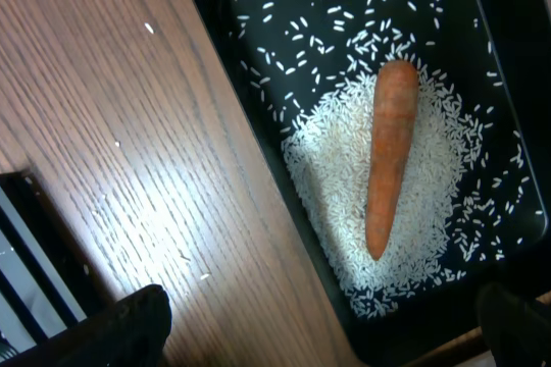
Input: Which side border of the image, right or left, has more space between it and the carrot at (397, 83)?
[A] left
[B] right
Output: A
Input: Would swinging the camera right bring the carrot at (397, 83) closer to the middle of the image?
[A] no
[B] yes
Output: B
